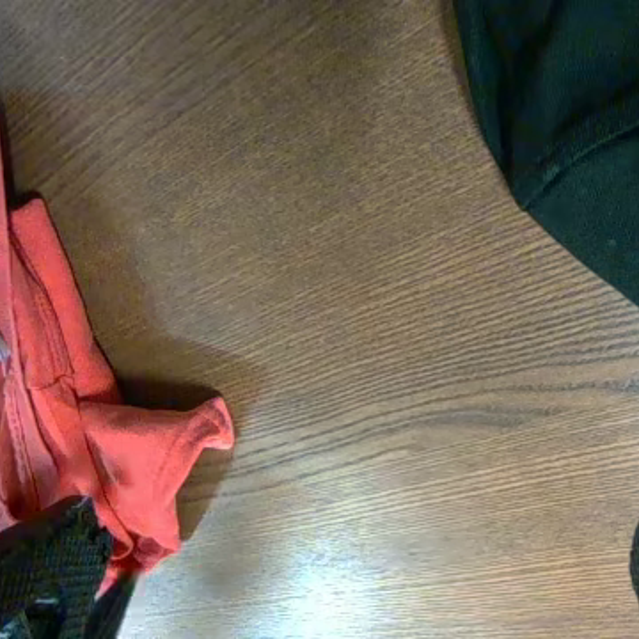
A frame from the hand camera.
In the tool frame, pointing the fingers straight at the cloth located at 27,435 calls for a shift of 16.3 cm to the left and 9.3 cm down.
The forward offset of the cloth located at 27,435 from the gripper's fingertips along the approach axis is 15.1 cm.
